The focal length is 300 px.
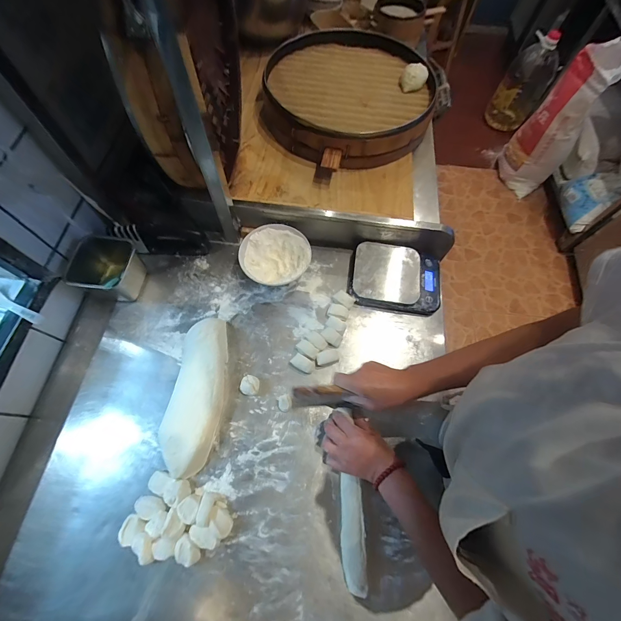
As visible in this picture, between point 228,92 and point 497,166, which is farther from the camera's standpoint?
point 497,166

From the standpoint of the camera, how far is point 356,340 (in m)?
0.628

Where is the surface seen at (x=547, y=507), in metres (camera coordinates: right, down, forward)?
(0.164, 0.136, 0.209)

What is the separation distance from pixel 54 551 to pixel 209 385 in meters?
0.341

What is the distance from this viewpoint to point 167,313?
63.6 cm

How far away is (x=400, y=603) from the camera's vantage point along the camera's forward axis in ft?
1.525

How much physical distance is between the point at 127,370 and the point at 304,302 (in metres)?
0.374

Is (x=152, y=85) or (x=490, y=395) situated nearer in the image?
(x=490, y=395)

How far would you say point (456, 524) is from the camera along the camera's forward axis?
26.9 cm

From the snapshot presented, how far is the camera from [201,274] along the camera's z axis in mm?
672

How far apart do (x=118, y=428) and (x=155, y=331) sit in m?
0.187

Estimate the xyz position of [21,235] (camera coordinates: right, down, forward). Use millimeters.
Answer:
(-481, -125, 504)

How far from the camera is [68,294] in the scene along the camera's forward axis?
1.992 feet

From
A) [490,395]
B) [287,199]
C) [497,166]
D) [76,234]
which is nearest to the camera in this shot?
[490,395]

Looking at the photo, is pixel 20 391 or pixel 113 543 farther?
pixel 20 391

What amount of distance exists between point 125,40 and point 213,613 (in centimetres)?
81.6

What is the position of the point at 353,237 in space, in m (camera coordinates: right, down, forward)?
(0.099, -0.168, 0.695)

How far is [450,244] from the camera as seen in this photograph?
668 millimetres

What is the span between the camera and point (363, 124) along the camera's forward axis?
0.807m

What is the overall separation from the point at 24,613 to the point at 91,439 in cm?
23.7

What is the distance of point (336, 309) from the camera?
2.098 ft

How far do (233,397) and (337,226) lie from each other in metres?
0.414

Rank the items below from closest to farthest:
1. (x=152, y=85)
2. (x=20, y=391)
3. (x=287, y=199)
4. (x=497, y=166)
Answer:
(x=152, y=85), (x=20, y=391), (x=287, y=199), (x=497, y=166)
